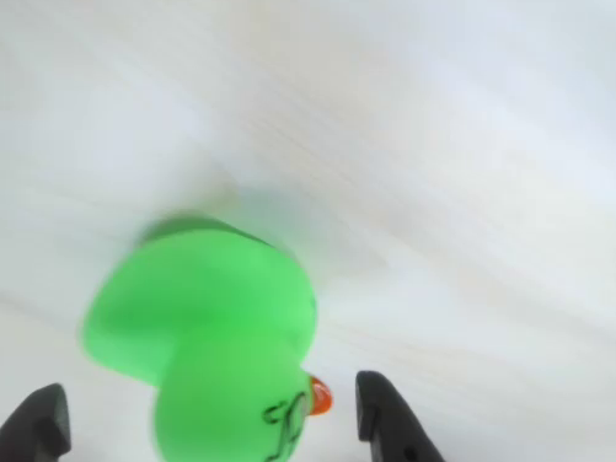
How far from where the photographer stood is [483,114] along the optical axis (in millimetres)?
136

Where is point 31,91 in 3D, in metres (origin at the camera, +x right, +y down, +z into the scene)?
(-0.084, -0.042, 0.127)

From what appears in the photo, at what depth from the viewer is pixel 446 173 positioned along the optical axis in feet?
0.463

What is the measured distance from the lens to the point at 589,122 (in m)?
0.139

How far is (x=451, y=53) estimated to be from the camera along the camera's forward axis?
0.425 feet

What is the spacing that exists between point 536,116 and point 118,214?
0.443 feet

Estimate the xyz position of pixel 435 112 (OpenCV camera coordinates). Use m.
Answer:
(0.038, -0.036, 0.135)

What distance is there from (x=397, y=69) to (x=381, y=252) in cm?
5.8

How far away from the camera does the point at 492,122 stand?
0.137m

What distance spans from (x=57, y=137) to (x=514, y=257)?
0.507 ft

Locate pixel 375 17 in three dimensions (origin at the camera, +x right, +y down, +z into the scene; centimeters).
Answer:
(1.9, -6.0, 12.6)

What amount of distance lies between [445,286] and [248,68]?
9.8cm

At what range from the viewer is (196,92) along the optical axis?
12.9 cm

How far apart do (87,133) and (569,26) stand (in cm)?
14.5

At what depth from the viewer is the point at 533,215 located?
0.147m

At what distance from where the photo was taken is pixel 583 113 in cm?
13.8

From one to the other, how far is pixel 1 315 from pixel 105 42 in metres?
0.102

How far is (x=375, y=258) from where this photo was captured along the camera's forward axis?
0.490ft
